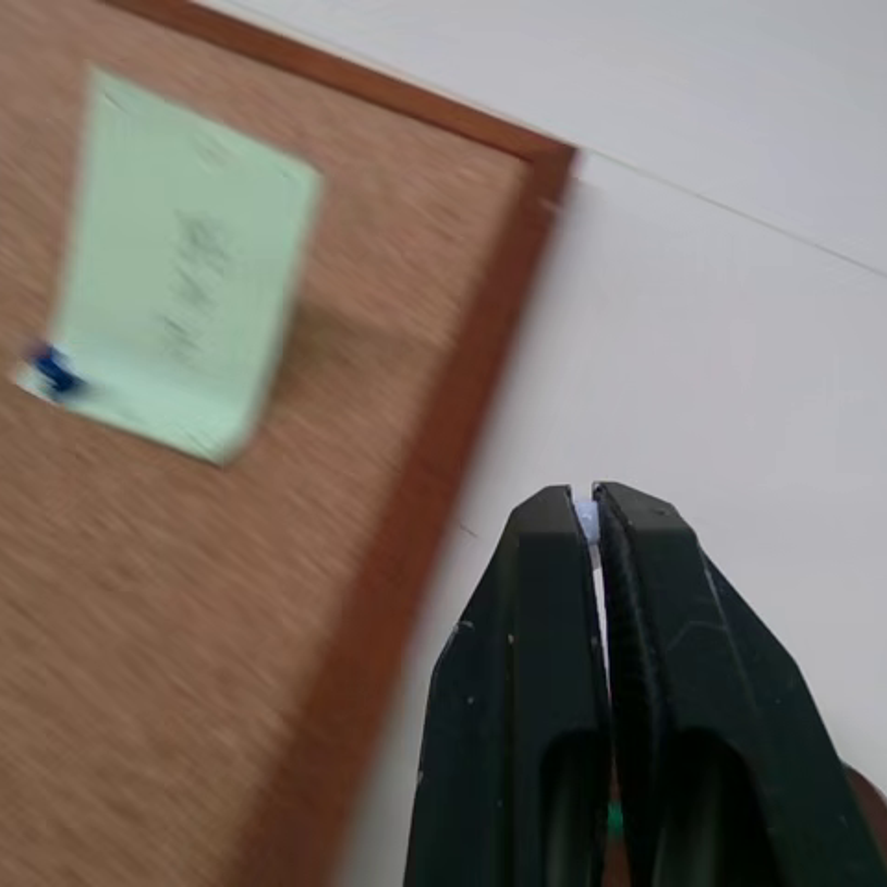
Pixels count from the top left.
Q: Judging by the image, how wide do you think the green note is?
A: 2.0 inches.
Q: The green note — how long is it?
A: 2.8 inches.
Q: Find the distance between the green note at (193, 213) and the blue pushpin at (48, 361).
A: 1.9 inches.
